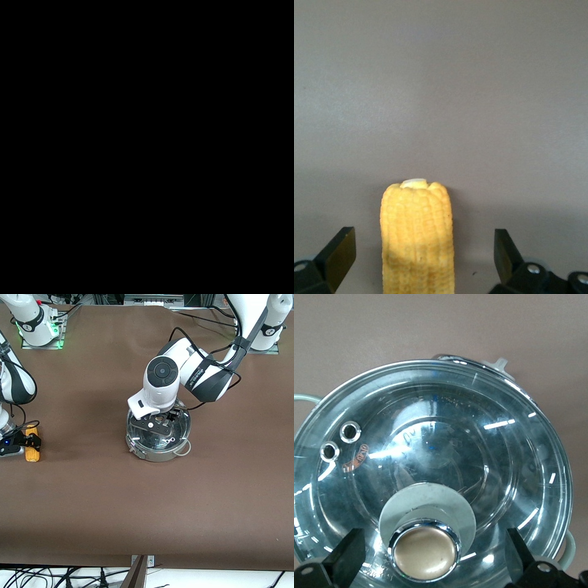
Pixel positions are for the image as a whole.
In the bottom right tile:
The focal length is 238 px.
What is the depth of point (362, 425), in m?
0.173
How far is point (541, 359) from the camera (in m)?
0.313
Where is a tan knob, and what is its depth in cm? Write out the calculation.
Location: (424, 554)
Endpoints: (392, 553), (456, 553)
Span in pixels = 456 - 392 = 64 px
Real span ~ 3.9 cm
Distance from the camera = focal length * real span / span in pixels = 238 * 3.9 / 64 = 14.5 cm
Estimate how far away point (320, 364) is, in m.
0.306
